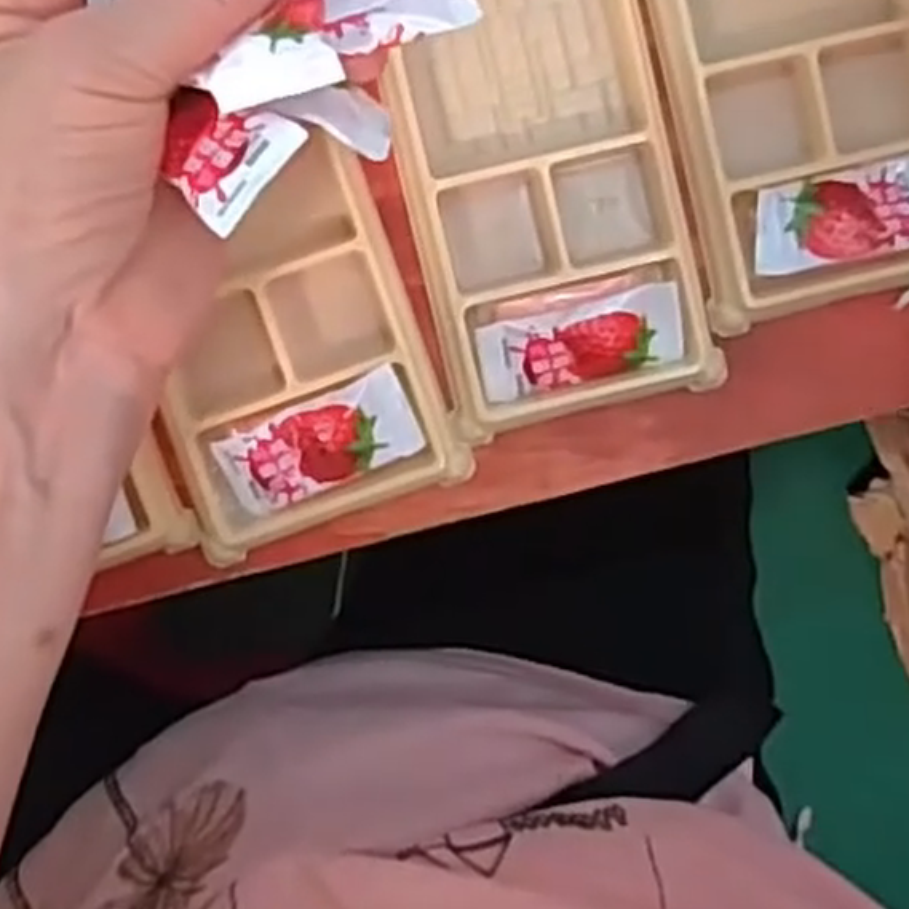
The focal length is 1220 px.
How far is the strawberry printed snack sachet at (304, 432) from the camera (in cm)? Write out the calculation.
Endpoints: (224, 483), (412, 403)
Actual size ≈ 5.8 cm
Size in the image = √((412 - 224)² + (483 - 403)²) = 204 px
Depth = focal length × actual size / size in the image = 1220 × 5.8 / 204 = 34.7 cm
